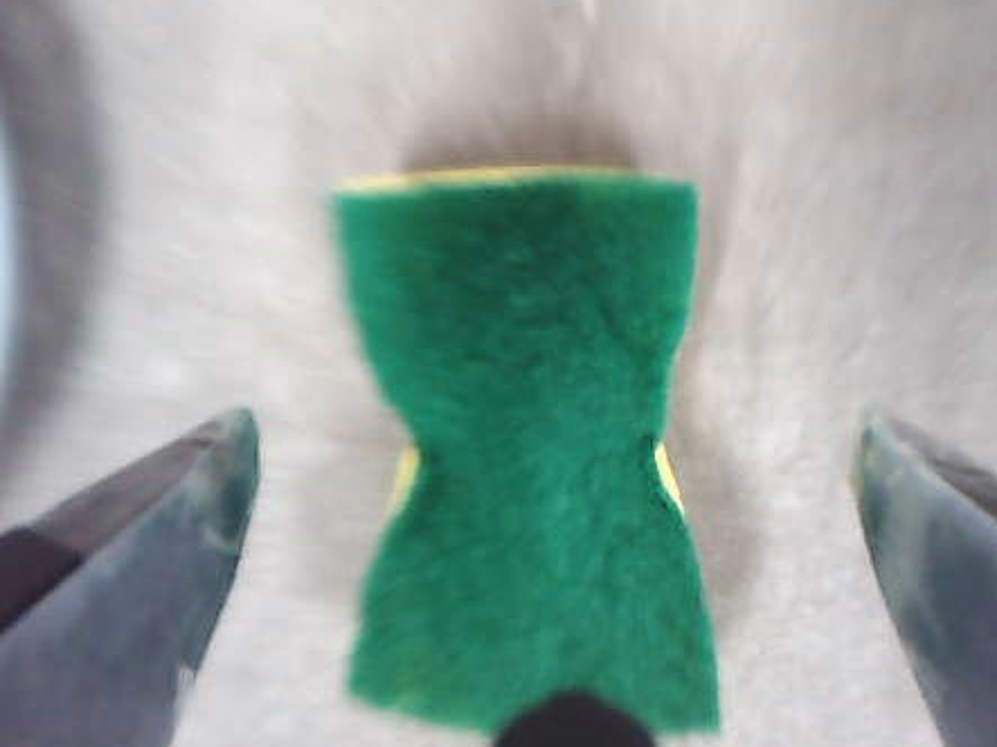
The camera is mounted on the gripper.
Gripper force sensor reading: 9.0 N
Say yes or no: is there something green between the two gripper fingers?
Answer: yes
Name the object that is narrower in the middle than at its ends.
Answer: a sponge
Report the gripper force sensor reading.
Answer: 9.0 N
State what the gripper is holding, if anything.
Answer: nothing
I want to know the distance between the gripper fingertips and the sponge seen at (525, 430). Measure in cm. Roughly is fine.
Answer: about 5 cm
